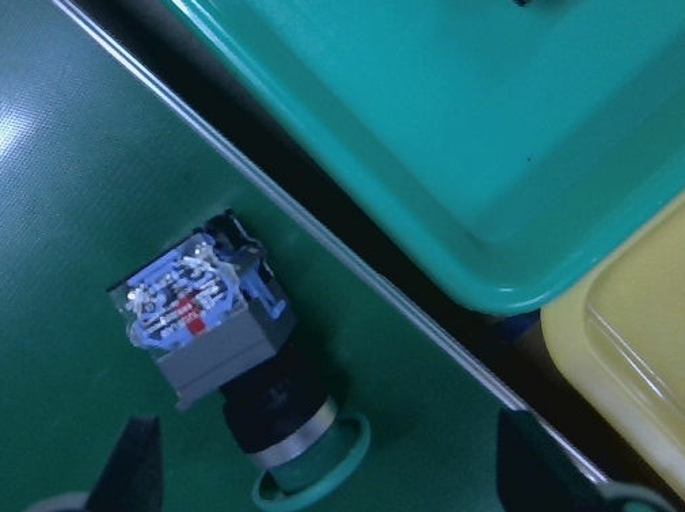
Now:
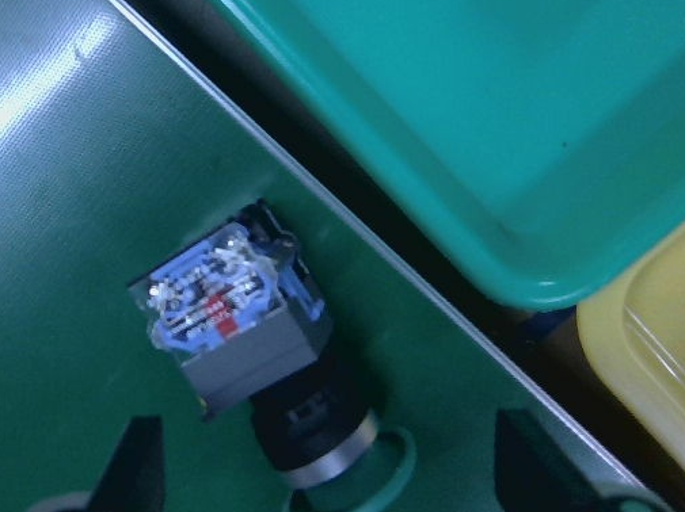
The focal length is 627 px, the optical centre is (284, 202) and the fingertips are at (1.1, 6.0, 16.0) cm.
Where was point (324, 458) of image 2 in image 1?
[286, 441]
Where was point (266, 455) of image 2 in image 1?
[236, 439]
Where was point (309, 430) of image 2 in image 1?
[272, 416]
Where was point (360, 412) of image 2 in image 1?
[319, 399]
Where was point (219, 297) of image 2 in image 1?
[188, 299]
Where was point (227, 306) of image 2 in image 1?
[195, 308]
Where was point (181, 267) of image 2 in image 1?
[153, 274]
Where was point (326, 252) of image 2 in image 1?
[290, 256]
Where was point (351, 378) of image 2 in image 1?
[312, 369]
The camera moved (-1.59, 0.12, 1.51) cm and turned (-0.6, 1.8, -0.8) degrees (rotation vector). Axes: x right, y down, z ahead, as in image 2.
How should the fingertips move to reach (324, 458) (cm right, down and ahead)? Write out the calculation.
Match in image 1: (286, 441)
Lens distortion: small
With the camera's turn undone = (286, 441) rotated by (0.6, -1.8, 0.8) degrees = (263, 433)
Disparity in x = 263 − 324 = -61 px
Pixels from centre = 263 − 284 = -21 px
Depth = (focal length × move right − pixels from centre × move ahead) ÷ disparity = (627 × (-1.59) − (-21) × 1.51) ÷ (-61) = (-996.93 − (-31.71)) ÷ (-61) = -965.22 ÷ (-61) = 15.8 cm
Right of the camera = (x − centre x) × depth ÷ focal length = (324 − 284) × 15.8 ÷ 627 = 1.0 cm
Down from the camera = (y − centre y) × depth ÷ focal length = (458 − 202) × 15.8 ÷ 627 = 6.5 cm
Offset = (right, down, depth) − fingertips = (1.0, 6.5, 15.8) − (1.1, 6.0, 16.0) = (-0.1, 0.5, -0.2) cm
Between the fingers? yes
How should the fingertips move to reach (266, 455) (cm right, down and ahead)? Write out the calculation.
Match in image 1: (236, 439)
Lens distortion: small
With the camera's turn undone = (236, 439) rotated by (0.6, -1.8, 0.8) degrees = (213, 431)
Disparity in x = 213 − 266 = -53 px
Pixels from centre = 213 − 284 = -71 px
Depth = (focal length × move right − pixels from centre × move ahead) ÷ disparity = (627 × (-1.59) − (-71) × 1.51) ÷ (-53) = (-996.93 − (-107.21)) ÷ (-53) = -889.72 ÷ (-53) = 16.8 cm
Right of the camera = (x − centre x) × depth ÷ focal length = (266 − 284) × 16.8 ÷ 627 = -0.5 cm
Down from the camera = (y − centre y) × depth ÷ focal length = (455 − 202) × 16.8 ÷ 627 = 6.8 cm
Offset = (right, down, depth) − fingertips = (-0.5, 6.8, 16.8) − (1.1, 6.0, 16.0) = (-1.6, 0.8, 0.8) cm
Between the fingers? maybe
